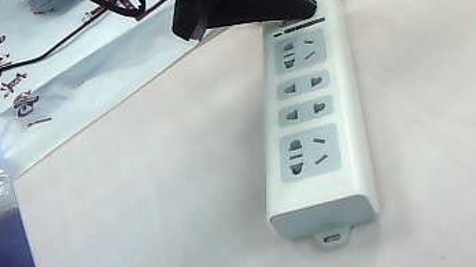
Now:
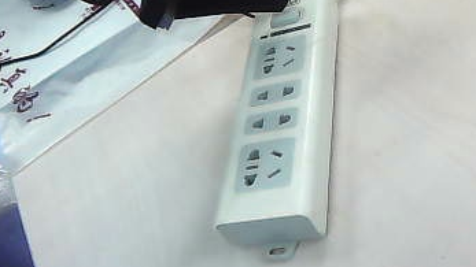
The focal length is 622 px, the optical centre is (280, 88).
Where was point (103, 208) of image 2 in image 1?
[104, 211]
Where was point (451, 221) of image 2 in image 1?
[451, 221]
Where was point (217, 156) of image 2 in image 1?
[217, 158]
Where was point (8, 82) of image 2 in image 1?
[9, 87]
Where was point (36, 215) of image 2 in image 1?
[37, 218]
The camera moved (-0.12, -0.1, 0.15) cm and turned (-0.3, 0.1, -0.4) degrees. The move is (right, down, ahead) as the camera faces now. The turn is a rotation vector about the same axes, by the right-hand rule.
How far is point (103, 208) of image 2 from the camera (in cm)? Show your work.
Match in image 1: (104, 211)
Lens distortion: small
With the camera's turn undone = (104, 211) rotated by (0.3, -0.1, 0.4) degrees = (102, 206)
Parallax in y = 206 − 208 = -2 px, too small to triangulate
Estimated depth ≈ 42.9 cm
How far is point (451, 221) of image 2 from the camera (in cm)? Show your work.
Match in image 1: (451, 221)
Lens distortion: small
With the camera's turn undone = (451, 221) rotated by (0.3, -0.1, 0.4) degrees = (449, 219)
Parallax in x = 449 − 451 = -2 px, too small to triangulate
Estimated depth ≈ 32.6 cm
